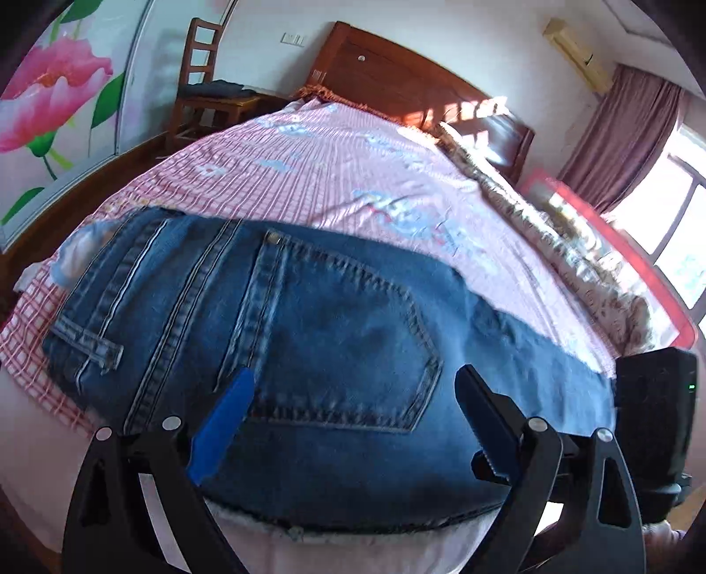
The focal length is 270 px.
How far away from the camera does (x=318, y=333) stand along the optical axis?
158 millimetres

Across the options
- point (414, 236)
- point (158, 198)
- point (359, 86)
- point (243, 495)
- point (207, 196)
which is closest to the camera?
point (243, 495)

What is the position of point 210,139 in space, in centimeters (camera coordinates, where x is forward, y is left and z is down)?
(35.7, 24.0, -26.4)

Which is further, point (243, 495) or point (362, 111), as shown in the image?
point (362, 111)

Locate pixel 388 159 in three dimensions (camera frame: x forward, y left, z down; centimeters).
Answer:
(75.2, -10.9, -41.6)

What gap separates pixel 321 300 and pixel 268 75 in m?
2.006

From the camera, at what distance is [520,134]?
163.5 cm

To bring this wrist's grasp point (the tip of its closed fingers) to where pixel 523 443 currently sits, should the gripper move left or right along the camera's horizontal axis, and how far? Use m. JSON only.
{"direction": "right", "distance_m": 0.051}

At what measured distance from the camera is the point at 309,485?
0.344 ft

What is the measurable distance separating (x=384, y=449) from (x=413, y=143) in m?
1.308

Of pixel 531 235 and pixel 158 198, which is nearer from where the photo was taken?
pixel 158 198

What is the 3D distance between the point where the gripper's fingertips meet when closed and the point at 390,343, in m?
0.052

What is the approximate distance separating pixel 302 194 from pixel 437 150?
48.00 inches

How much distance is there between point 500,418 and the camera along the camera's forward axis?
0.071m

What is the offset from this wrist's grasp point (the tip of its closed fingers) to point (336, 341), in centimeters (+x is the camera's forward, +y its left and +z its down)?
(2.9, 0.9, -0.8)

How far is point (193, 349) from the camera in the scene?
4.69 inches

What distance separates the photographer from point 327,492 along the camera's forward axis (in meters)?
0.106

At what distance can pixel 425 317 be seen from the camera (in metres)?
0.207

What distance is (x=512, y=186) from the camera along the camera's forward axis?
6.058 feet

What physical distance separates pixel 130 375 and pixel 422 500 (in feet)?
0.554

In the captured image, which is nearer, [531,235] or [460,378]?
[460,378]

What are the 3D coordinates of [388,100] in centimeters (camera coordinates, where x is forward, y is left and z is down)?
(145.9, -23.8, -130.7)

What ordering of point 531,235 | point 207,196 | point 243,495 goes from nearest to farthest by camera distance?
point 243,495 < point 207,196 < point 531,235

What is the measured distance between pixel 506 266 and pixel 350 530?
1.821 feet

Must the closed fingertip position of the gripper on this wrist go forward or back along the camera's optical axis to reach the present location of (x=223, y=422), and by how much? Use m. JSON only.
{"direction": "back", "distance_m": 0.054}

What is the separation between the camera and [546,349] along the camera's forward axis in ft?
0.977

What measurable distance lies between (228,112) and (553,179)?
2.109 metres
